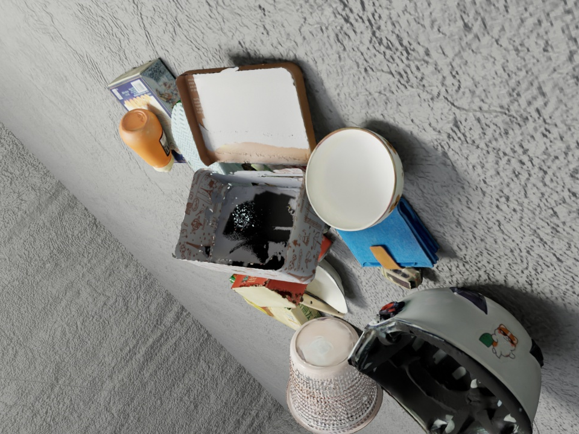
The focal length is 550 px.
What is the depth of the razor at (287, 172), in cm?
85.0
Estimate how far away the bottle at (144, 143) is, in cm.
94.0
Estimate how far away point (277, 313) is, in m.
1.32
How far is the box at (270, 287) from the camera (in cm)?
107.2
